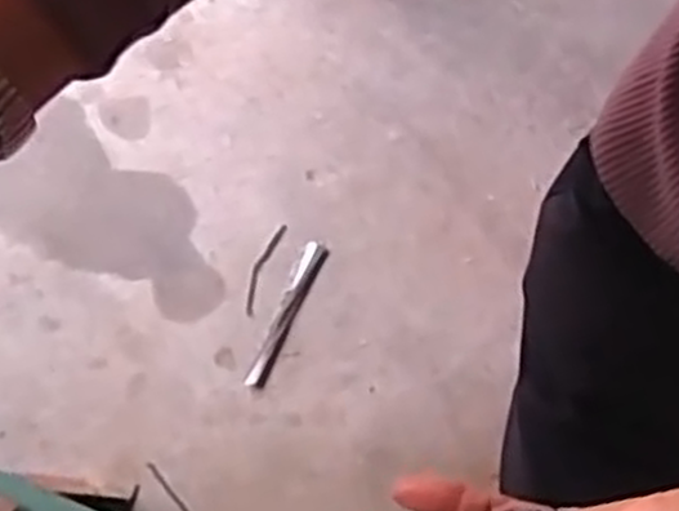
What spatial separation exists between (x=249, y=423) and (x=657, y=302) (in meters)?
0.673

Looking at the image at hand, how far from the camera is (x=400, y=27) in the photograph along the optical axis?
1.200 meters

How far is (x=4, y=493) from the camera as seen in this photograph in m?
0.485

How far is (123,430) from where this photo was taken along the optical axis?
1107mm

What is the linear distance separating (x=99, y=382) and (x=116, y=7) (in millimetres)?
830

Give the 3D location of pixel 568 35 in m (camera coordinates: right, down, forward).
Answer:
(0.268, -0.258, 1.149)

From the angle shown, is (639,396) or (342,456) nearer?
(639,396)

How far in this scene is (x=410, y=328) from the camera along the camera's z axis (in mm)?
1101

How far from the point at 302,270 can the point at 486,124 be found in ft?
0.864

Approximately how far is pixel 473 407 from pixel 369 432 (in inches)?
4.54

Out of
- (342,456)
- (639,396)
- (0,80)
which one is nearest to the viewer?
(0,80)

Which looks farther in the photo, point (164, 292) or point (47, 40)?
point (164, 292)

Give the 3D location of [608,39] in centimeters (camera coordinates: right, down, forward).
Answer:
(31.3, -25.3, 113.6)

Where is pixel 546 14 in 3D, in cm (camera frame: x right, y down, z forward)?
(24.4, -28.3, 115.9)

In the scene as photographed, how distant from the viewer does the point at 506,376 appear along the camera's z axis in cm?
106.7

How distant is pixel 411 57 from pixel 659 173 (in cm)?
76.6

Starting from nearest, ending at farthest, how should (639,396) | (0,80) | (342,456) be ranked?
1. (0,80)
2. (639,396)
3. (342,456)

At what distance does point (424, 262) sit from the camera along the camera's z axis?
3.666ft

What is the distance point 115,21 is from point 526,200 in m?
0.787

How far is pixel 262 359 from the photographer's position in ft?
3.635

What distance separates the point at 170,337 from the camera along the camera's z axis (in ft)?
3.739

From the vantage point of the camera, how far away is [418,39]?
1.185 m
